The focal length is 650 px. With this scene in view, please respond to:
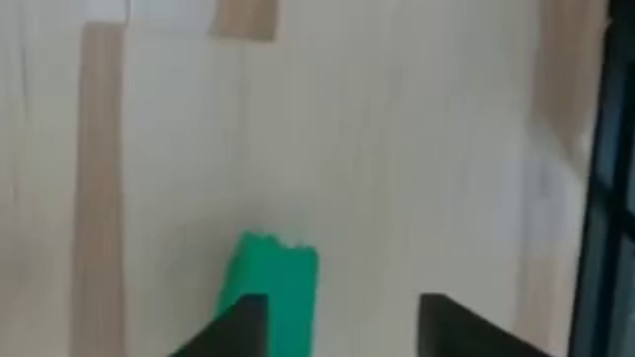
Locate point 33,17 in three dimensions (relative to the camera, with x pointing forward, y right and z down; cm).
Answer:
(13.5, -6.0, -3.4)

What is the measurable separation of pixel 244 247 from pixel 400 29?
0.068m

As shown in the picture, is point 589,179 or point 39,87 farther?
point 589,179

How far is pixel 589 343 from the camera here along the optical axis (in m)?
0.200

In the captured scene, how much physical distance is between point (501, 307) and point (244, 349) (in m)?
0.124

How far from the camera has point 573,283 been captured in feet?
0.642

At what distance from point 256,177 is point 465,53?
65 millimetres

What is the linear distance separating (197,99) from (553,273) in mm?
115

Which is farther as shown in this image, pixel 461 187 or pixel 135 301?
pixel 461 187

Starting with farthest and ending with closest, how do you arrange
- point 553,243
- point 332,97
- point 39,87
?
point 553,243
point 332,97
point 39,87

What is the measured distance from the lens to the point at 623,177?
199 millimetres

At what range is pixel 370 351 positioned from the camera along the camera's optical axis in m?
0.172

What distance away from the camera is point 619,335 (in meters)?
0.206

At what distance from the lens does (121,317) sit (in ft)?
0.481

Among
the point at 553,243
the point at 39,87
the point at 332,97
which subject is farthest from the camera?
the point at 553,243

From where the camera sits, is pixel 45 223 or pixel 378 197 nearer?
pixel 45 223

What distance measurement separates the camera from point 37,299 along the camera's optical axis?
0.140 metres

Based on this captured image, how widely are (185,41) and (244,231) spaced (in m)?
0.046

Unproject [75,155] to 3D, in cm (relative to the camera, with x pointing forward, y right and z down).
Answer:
(14.0, -5.3, -0.5)

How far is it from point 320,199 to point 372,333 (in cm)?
4.0

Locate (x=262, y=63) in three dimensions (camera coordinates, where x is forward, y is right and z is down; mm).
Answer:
(154, -13, -27)

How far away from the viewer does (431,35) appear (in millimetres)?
170

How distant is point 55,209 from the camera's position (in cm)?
14.0
